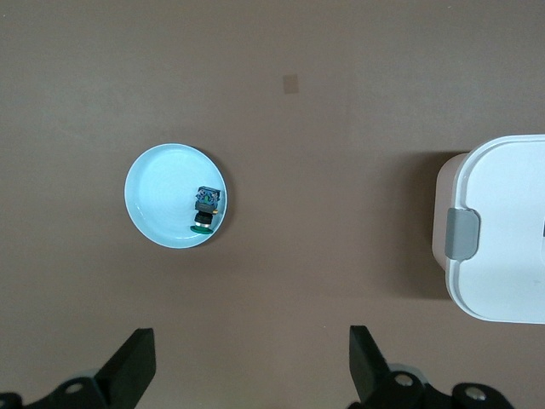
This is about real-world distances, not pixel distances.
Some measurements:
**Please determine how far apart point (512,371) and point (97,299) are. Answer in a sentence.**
It comes to 0.785 m.

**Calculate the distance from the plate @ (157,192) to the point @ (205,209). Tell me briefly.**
About 0.105 m.

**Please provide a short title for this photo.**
Tabletop Viewed from a Robot Gripper

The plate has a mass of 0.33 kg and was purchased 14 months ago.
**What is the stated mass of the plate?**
0.33 kg

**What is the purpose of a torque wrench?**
A torque wrench is used to tighten fasteners to a specified torque.

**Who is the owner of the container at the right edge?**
The photo does not indicate who owns the container.

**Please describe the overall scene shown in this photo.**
A plain brownish surface holds a round, light blue plate with a small dark object with a green end resting on it. A container with a white lid and a grey latch is partly visible at the right edge. Two black gripper parts enter the view from the bottom.

